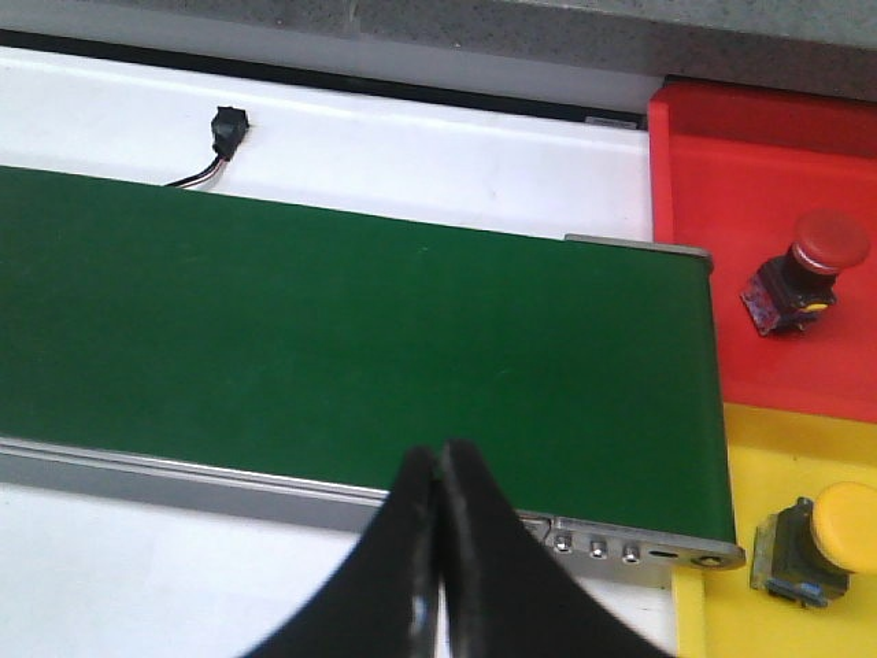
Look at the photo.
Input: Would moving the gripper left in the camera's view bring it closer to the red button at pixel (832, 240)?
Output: no
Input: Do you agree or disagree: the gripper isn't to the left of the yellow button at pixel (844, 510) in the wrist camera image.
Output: disagree
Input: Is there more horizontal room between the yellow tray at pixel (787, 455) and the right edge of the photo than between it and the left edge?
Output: no
